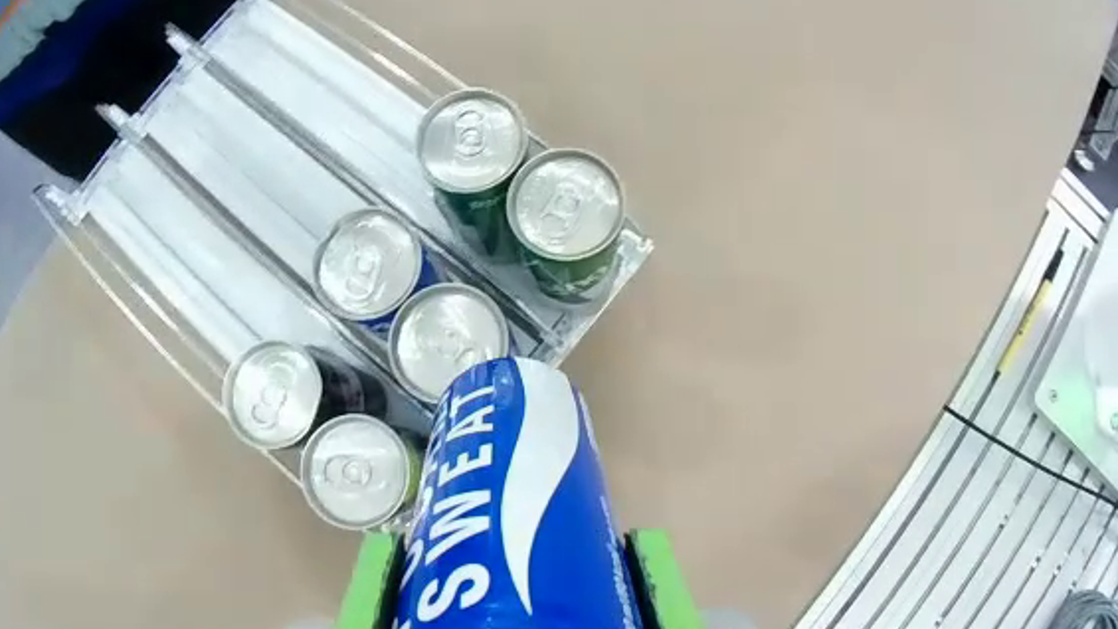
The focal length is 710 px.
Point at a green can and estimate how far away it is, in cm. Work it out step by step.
Location: (566, 210)
Endpoints: (511, 225), (622, 225)
Size in pixels = 622 - 511 = 111 px
Physical size ≈ 4.8 cm
Distance from the camera = focal length · physical size / size in pixels = 710 · 4.8 / 111 = 30.7 cm
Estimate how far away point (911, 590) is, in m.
0.524
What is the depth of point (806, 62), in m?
0.453
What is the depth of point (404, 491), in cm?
31.3
